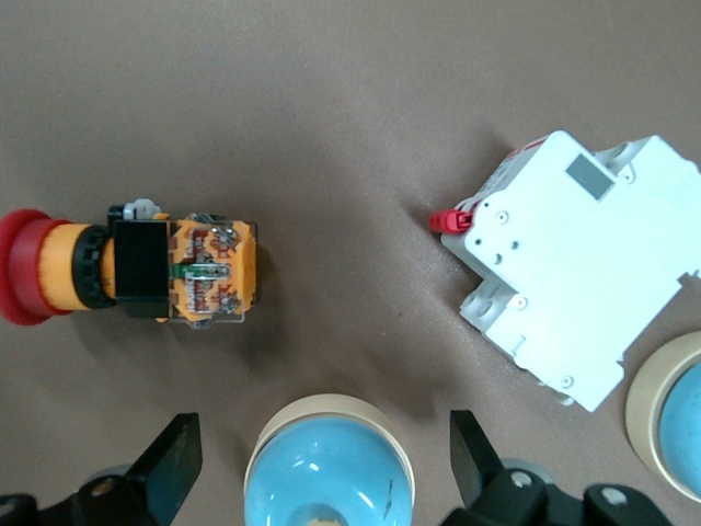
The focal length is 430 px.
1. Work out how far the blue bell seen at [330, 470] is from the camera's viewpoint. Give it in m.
0.133 metres
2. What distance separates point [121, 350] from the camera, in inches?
6.4 inches
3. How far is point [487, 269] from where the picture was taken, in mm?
128 millimetres
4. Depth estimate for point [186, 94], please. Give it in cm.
15.4 centimetres
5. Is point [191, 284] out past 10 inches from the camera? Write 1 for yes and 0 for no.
0
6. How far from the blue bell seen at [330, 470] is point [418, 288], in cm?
7.0 centimetres
